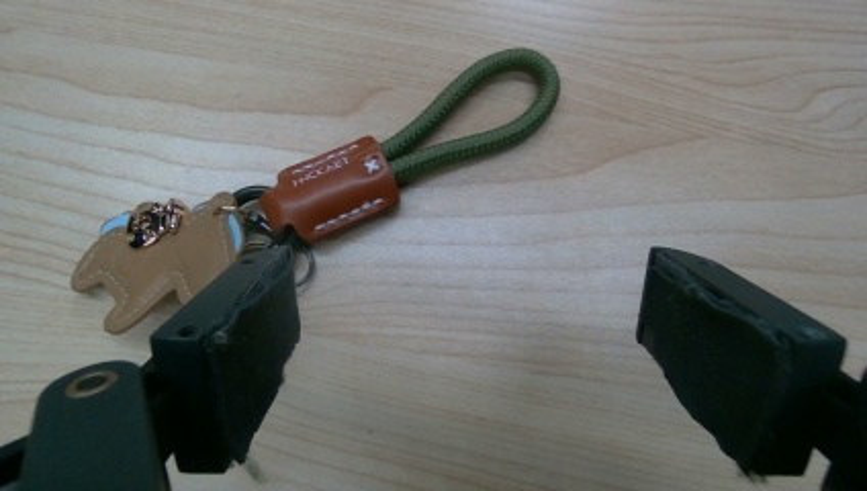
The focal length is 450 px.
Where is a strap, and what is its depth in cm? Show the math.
Position in the image: (522, 60)
Edges: (388, 157), (558, 72)
Span in pixels = √((558 - 388)² + (157 - 72)²) = 190 px
Physical span ≈ 6.3 cm
Distance = focal length · physical span / span in pixels = 450 · 6.3 / 190 = 14.9 cm
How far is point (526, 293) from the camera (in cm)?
13.6
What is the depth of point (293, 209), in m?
0.128
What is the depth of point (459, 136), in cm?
14.8
